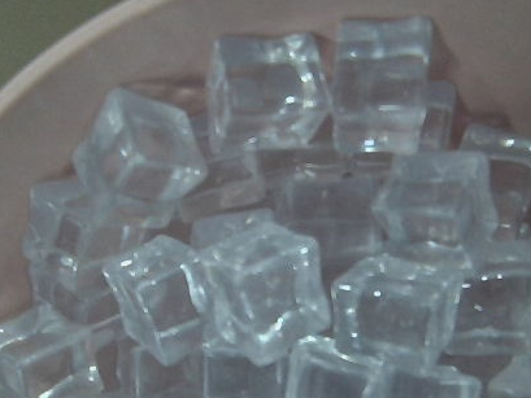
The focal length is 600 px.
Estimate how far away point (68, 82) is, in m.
0.118
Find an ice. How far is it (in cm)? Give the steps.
Pixel: (265, 82)
Edge pixels: (208, 95), (326, 87)
Apparent span = √((326 − 208)² + (95 − 87)²) = 118 px
Real span ≈ 2.6 cm
Depth = focal length × real span ÷ apparent span = 600 × 2.6 ÷ 118 = 13.2 cm
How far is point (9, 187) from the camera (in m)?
0.132
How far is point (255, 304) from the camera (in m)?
0.138
